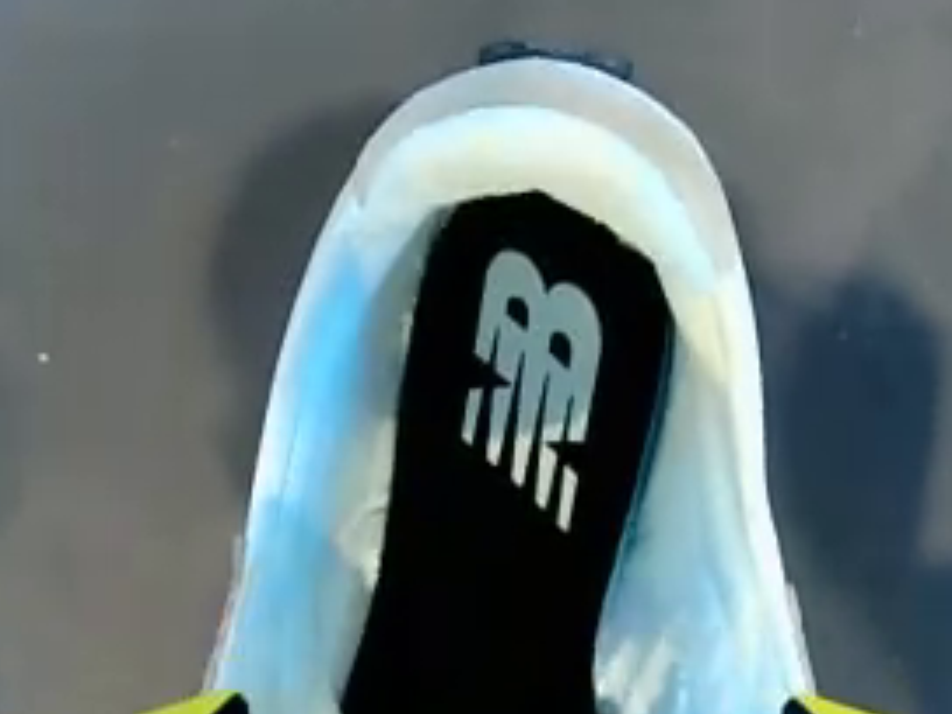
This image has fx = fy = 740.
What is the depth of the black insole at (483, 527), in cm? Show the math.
Physical size ≈ 5.3 cm
Edge pixels: (389, 517), (622, 543)
Size in pixels = √((622 - 389)² + (543 - 517)²) = 234 px
Depth = focal length × physical size / size in pixels = 740 × 5.3 / 234 = 16.8 cm
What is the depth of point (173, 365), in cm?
20.9
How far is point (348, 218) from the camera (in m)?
0.112
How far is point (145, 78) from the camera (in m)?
0.195
